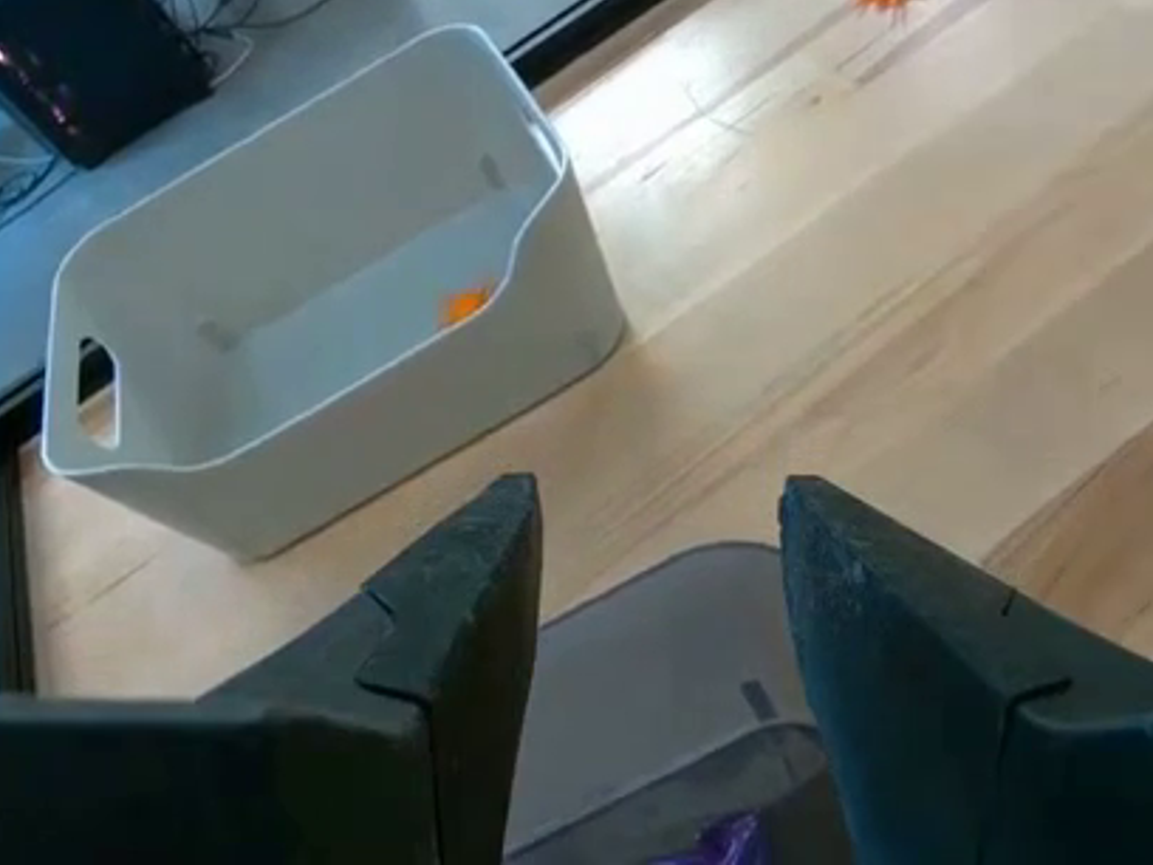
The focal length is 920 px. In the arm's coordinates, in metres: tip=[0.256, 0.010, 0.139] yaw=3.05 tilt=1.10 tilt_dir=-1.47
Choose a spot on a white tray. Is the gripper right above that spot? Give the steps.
White tray: pixel (326, 357)
Going straight down, the gripper lands at: (844, 836)
Gap right in the picture ≈ -0.182 m
Gap up in the picture ≈ 0.201 m
Picture right, in the arm's axes = (cos(yaw), sin(yaw)) = (cos(3.05), sin(3.05)) = (-0.996, 0.091)
Picture up, in the arm's axes = (-sin(yaw), cos(yaw)) = (-0.091, -0.996)
Move = gap right × picture right + gap up × picture up = -0.182 × (-0.996, 0.091) + 0.201 × (-0.091, -0.996) = (0.163, -0.217) m
Goal = tip + move = (0.256, 0.010) + (0.163, -0.217) = (0.419, -0.207) m
Length of the move = √(0.163² + (-0.217)²) = 0.271 m
Lined up (within 0.02 m)? 0.271 ≥ 0.02, so no
